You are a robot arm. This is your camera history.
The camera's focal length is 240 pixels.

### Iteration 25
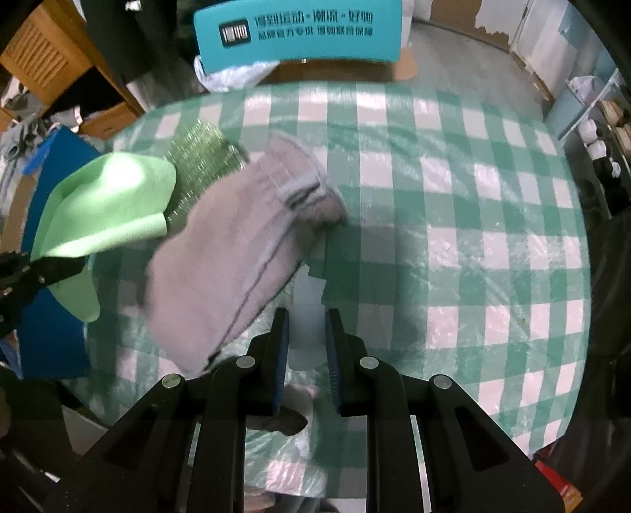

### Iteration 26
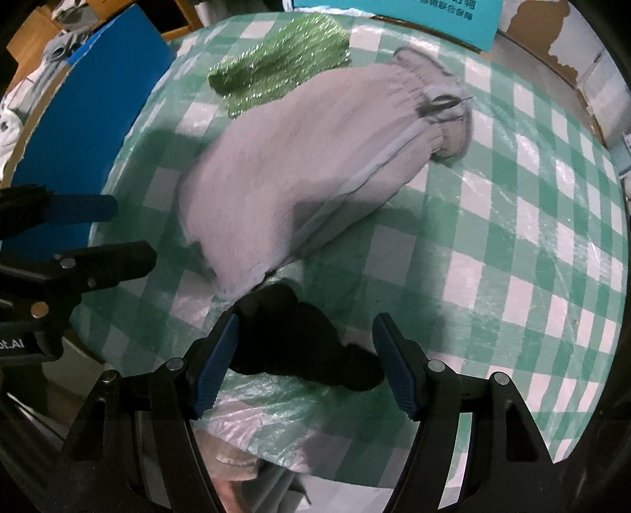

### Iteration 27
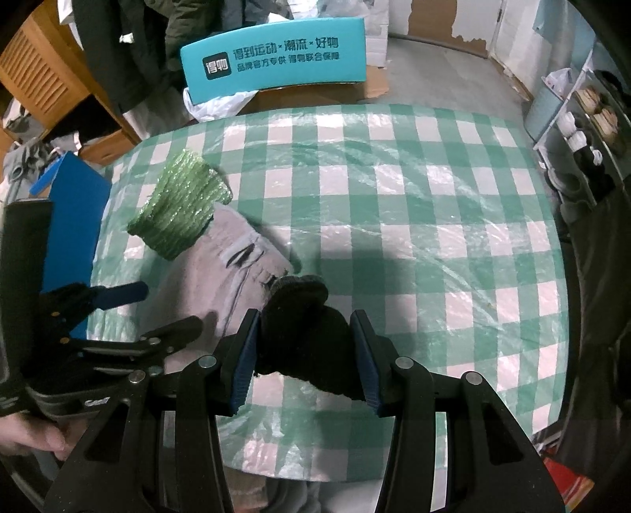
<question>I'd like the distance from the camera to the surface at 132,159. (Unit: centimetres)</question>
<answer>Approximately 29.1cm.</answer>
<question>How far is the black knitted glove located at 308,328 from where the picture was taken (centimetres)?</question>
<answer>That's 10.9cm.</answer>
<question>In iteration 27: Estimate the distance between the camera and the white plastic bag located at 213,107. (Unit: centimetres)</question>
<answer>It's about 39.0cm away.</answer>
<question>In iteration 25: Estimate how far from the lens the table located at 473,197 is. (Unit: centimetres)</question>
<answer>Roughly 18.7cm.</answer>
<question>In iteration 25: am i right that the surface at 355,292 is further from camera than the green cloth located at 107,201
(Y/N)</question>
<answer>Y.</answer>
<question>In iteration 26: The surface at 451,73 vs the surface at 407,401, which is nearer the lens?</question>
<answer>The closer one is the surface at 407,401.</answer>
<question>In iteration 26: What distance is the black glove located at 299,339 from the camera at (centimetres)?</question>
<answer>About 11.6cm from the camera.</answer>
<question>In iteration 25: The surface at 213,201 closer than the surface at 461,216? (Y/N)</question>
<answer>Y.</answer>
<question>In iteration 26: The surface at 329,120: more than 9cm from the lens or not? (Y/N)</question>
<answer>Y.</answer>
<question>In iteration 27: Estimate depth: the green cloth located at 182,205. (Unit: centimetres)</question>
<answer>Looks like 21.7cm.</answer>
